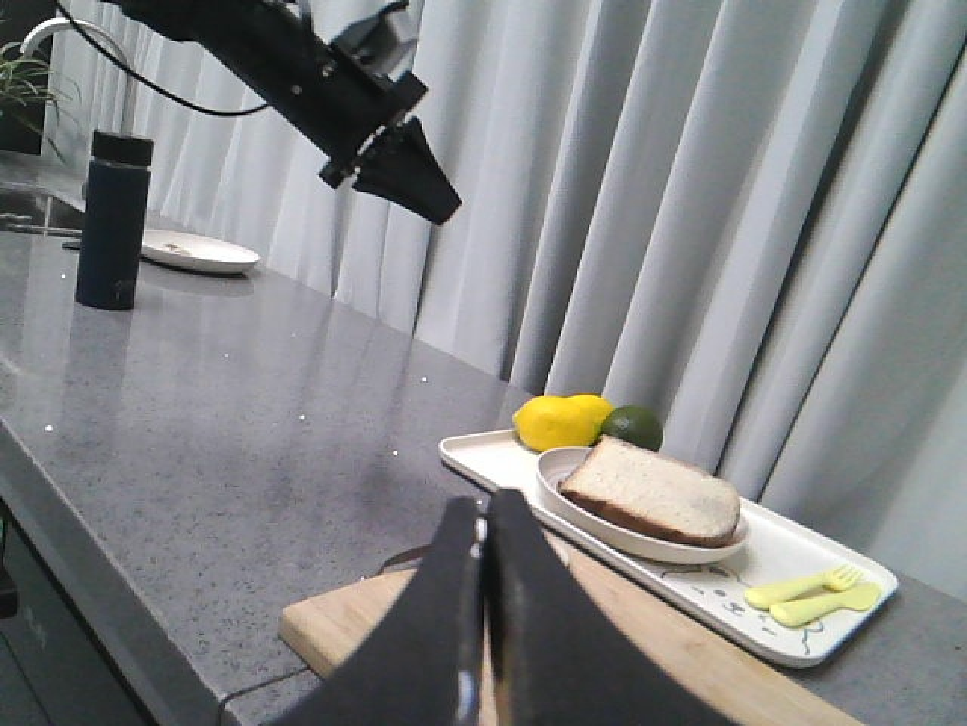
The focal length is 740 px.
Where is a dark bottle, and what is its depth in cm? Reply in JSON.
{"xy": [114, 220], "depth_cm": 91.7}
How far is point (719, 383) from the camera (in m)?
0.84
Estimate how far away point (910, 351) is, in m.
0.76
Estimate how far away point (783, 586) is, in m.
0.60
